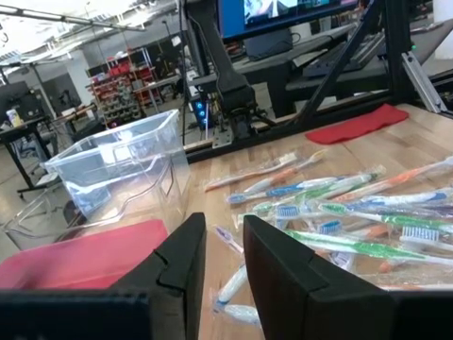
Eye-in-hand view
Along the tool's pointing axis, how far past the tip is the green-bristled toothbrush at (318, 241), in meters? roughly 0.16 meters
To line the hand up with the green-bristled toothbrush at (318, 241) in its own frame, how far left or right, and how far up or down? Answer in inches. 4 inches right, 4 inches down
